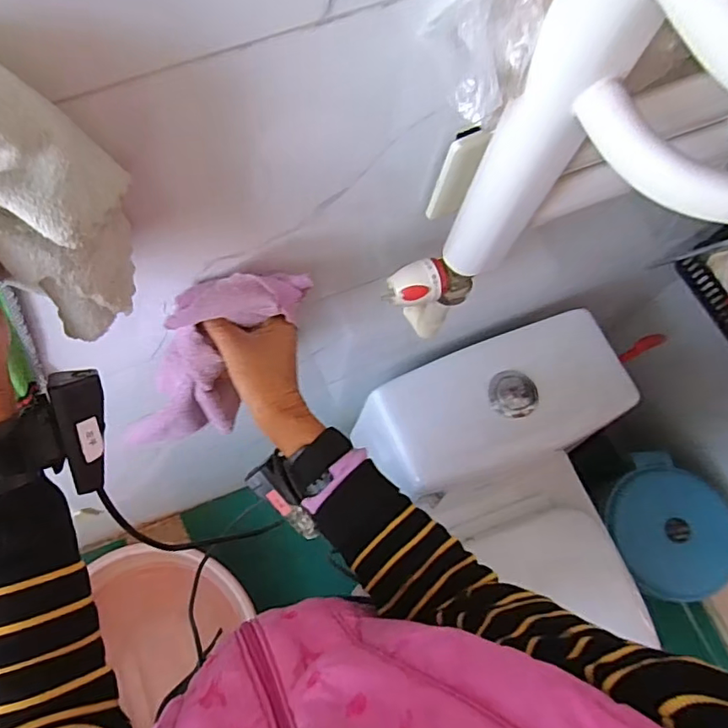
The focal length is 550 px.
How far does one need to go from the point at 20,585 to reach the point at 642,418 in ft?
4.181

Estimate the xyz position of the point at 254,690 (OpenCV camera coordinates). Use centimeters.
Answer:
(-6.2, 18.1, 28.6)

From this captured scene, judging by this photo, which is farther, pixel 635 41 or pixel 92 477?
pixel 92 477

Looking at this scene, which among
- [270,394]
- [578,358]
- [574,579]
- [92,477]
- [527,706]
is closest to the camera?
[527,706]

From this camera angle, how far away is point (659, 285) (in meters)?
1.098

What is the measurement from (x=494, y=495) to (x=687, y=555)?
41.6 centimetres

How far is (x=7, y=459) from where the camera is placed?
251 millimetres

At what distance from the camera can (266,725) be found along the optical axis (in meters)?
0.263

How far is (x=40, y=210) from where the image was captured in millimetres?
208

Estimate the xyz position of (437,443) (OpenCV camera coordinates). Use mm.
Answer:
(118, 147, 995)

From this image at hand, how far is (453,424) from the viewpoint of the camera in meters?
0.994

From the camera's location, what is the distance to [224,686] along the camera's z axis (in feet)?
0.953

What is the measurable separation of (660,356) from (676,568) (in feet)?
1.326

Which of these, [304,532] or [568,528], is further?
[568,528]

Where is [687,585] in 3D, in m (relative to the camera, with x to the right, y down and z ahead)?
(0.597, 0.430, 1.127)

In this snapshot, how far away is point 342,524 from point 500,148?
288mm

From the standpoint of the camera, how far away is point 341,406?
1042 millimetres

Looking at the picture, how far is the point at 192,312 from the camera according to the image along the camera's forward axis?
0.406 m

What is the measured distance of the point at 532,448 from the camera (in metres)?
0.976

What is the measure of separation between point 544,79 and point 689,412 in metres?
1.055

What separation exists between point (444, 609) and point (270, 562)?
0.864 metres

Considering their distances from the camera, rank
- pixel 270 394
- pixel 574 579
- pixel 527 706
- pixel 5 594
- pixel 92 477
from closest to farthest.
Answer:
pixel 527 706 → pixel 5 594 → pixel 92 477 → pixel 270 394 → pixel 574 579

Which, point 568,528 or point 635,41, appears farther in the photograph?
point 568,528
